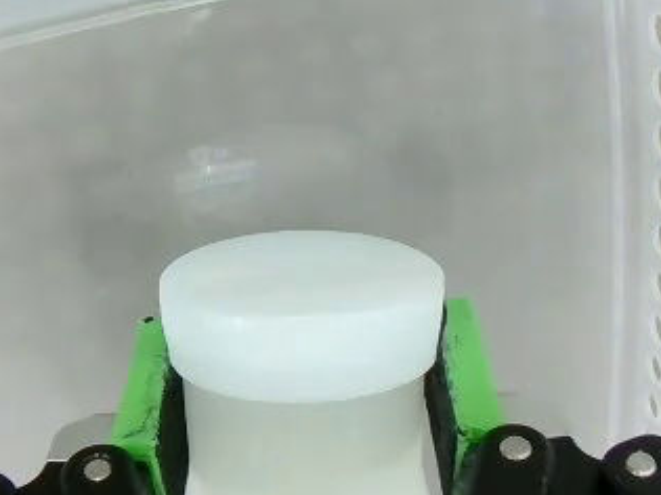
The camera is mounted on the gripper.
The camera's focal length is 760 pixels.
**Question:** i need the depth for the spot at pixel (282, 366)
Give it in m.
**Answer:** 0.124 m or so.

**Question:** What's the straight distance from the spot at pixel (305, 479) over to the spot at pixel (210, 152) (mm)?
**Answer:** roughly 70 mm

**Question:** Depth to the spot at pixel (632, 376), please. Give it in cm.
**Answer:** Maybe 18.9 cm.

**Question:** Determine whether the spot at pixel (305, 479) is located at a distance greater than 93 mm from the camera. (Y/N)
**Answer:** Y.

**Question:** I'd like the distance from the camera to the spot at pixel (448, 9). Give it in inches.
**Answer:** It's 5.9 in away.

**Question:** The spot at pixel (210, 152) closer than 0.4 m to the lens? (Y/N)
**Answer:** Y.

